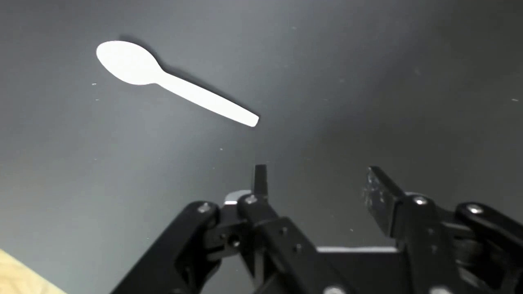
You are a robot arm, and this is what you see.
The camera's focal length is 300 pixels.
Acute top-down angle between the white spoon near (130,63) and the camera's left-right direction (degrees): 16 degrees
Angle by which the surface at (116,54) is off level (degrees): 1 degree
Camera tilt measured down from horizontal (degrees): 61 degrees
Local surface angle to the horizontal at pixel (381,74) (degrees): 0 degrees
